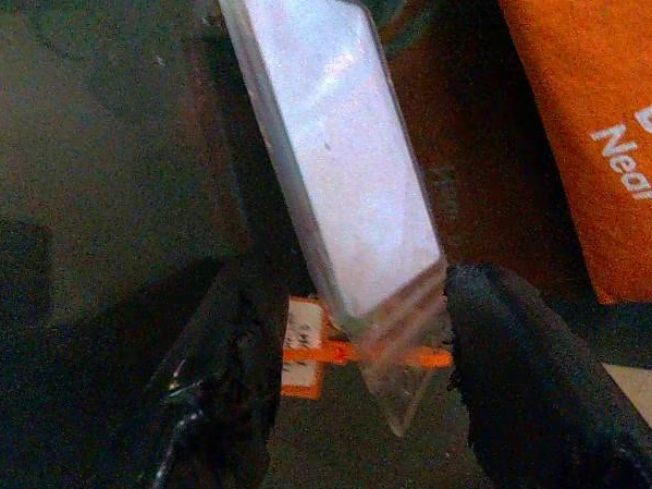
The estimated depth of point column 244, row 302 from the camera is 3 inches.
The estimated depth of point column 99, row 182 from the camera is 3 inches.
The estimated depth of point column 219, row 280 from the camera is 3 inches.
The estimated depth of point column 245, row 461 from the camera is 3 inches.
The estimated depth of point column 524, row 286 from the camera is 3 inches.
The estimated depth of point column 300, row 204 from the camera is 4 inches.
